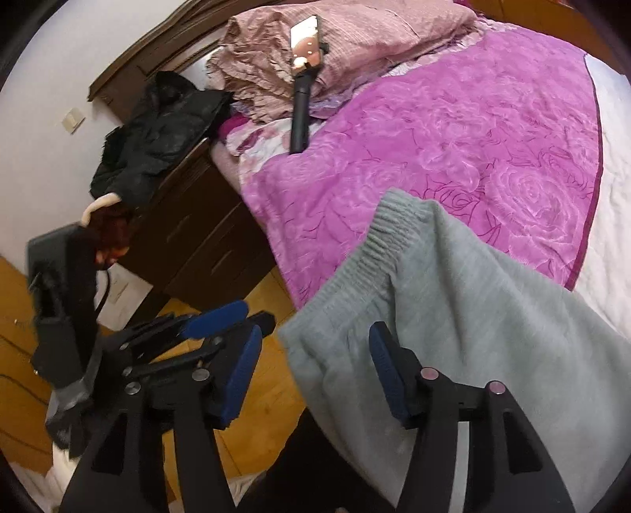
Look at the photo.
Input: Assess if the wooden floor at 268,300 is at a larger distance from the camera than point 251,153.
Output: Yes.
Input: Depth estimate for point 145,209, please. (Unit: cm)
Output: 48 centimetres.
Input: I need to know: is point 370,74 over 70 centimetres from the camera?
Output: No.
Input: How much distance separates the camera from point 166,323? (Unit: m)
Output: 0.16 metres.
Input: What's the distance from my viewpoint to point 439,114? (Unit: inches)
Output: 10 inches.
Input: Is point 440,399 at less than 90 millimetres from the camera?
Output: Yes.
